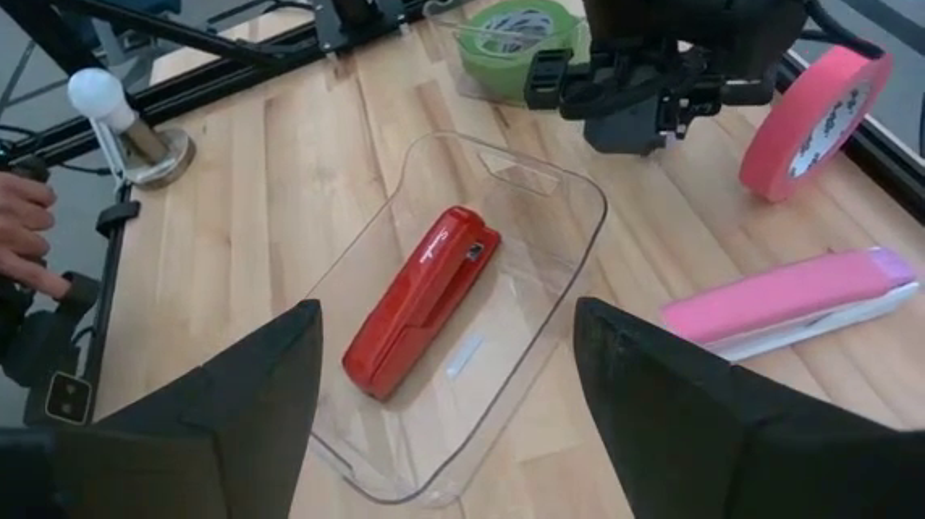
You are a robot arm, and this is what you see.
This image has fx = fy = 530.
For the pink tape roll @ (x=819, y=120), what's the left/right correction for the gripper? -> About 27.0 cm to the right, I think.
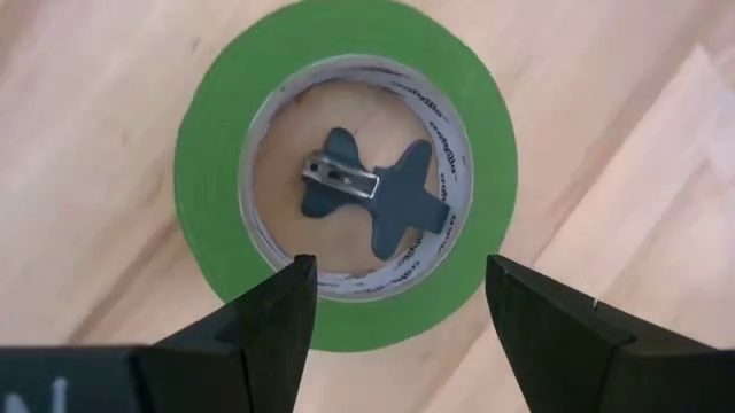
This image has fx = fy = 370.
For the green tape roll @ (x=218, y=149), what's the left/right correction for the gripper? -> About 5.7 cm to the left, I think.
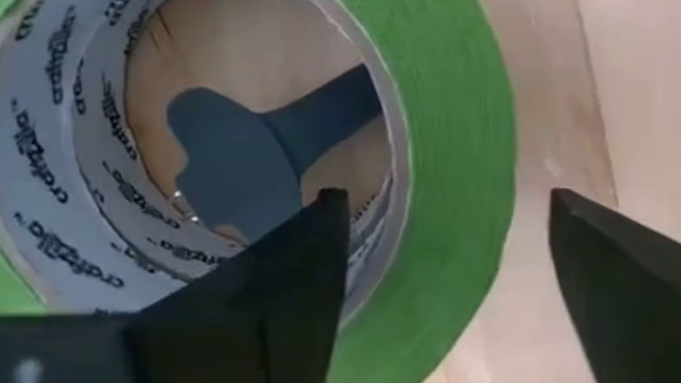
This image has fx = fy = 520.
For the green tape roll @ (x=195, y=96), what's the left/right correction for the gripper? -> About 5.0 cm to the left, I think.
